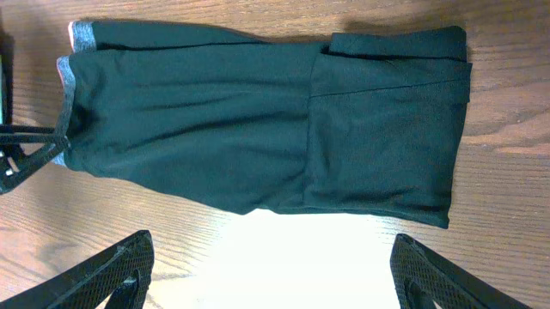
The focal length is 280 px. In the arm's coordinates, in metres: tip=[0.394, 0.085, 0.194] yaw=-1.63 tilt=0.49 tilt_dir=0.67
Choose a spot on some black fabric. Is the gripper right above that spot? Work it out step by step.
Black fabric: pixel (241, 123)
Where the gripper would land: (337, 176)
Offset right in the picture ≈ -0.105 m
Offset up in the picture ≈ 0.053 m
Picture right, in the arm's axes = (cos(yaw), sin(yaw)) = (cos(-1.63), sin(-1.63)) = (-0.059, -0.998)
Picture up, in the arm's axes = (-sin(yaw), cos(yaw)) = (0.998, -0.059)
Move = offset right × picture right + offset up × picture up = -0.105 × (-0.059, -0.998) + 0.053 × (0.998, -0.059) = (0.059, 0.102) m
New position = tip + move = (0.394, 0.085) + (0.059, 0.102) = (0.453, 0.187) m
Distance to move = √(0.059² + 0.102²) = 0.118 m
Lined up (within 0.02 m)? 0.118 ≥ 0.02, so no
